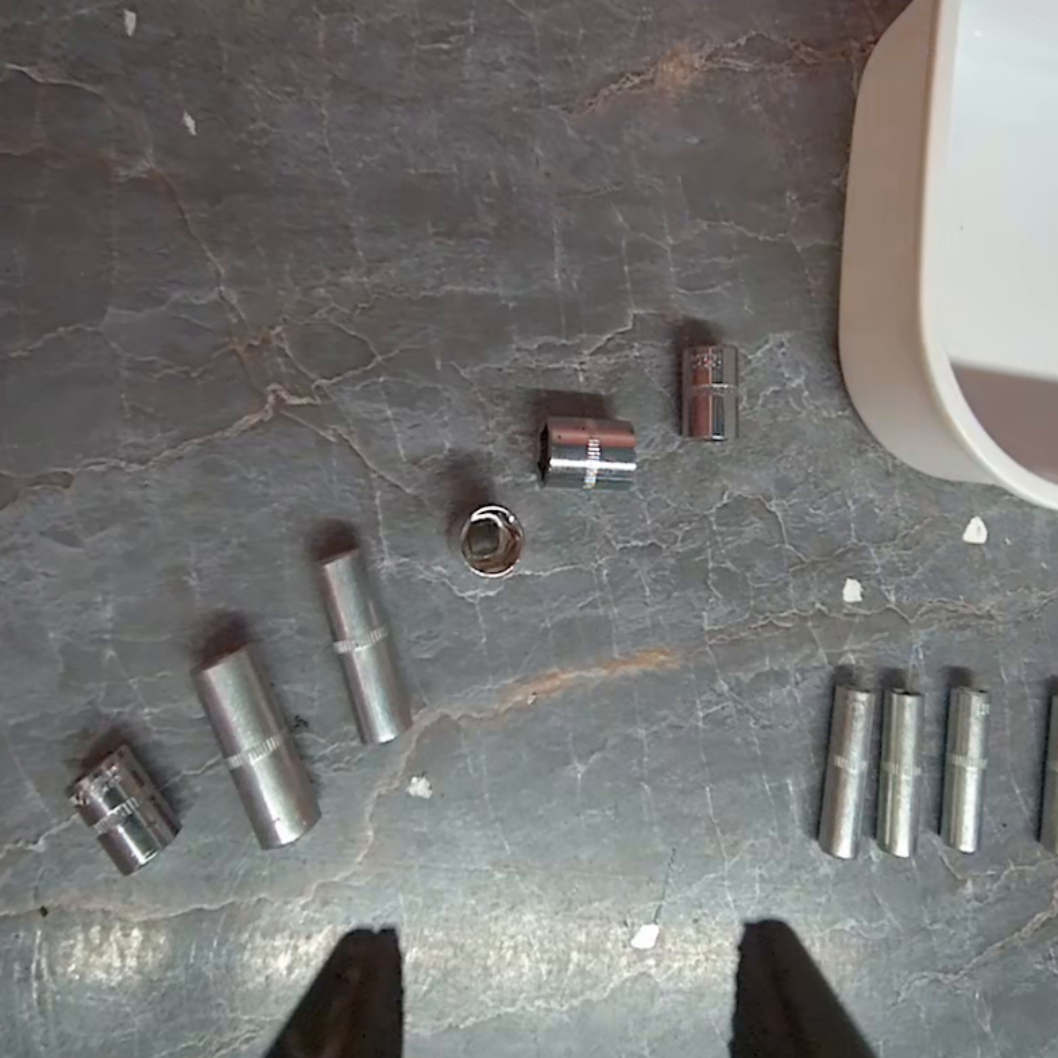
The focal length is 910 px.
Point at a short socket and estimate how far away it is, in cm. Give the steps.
Location: (119, 800)
Edge pixels: (91, 765), (155, 854)
Apparent span = sqrt((155 - 91)^2 + (854 - 765)^2) = 110 px
Real span: about 2.6 cm
Distance = focal length * real span / apparent span = 910 * 2.6 / 110 = 21.5 cm
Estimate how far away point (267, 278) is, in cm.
25.2
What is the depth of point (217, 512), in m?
0.247
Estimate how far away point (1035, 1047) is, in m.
0.298
